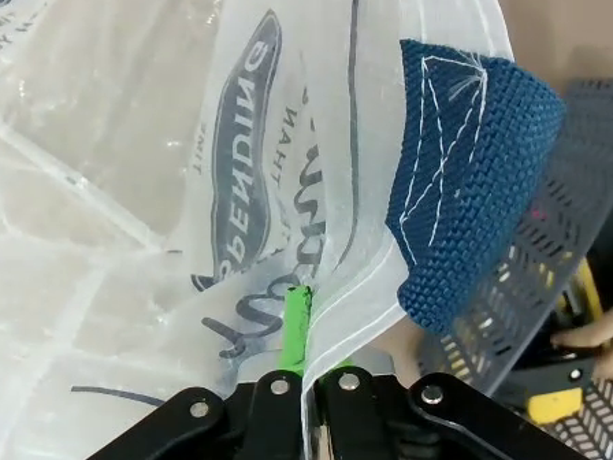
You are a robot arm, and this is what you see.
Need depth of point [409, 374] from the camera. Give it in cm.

The camera is 41.8 centimetres from point [409, 374].

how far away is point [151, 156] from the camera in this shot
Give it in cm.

It's 34.3 centimetres away.

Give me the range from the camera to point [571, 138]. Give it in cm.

Estimated at 32.2 centimetres.

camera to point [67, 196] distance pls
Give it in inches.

13.2 inches from the camera.

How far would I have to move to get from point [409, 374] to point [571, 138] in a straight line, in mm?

About 236 millimetres, straight-line.

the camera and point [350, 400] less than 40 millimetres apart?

no

